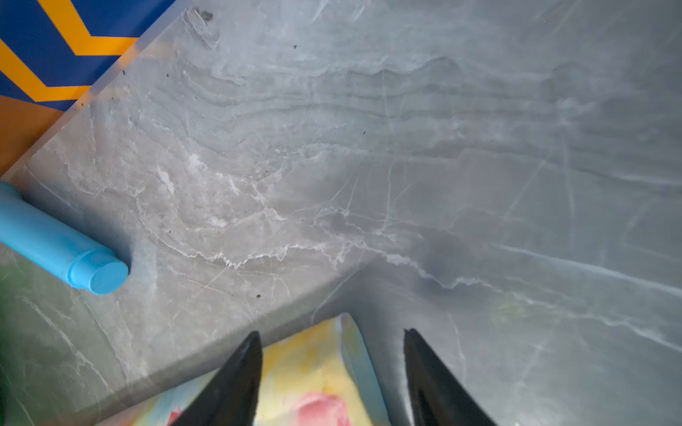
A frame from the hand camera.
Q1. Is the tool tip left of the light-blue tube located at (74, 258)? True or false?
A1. False.

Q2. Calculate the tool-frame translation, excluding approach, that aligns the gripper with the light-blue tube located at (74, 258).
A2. Go 186 millimeters left and 23 millimeters down.

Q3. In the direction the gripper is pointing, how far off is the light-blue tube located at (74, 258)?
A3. Close to 80 millimeters.

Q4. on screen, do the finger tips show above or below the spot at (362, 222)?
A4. The finger tips appear below the spot at (362, 222) in the photo.

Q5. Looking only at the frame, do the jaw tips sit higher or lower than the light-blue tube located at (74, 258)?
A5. The jaw tips are lower in the frame.

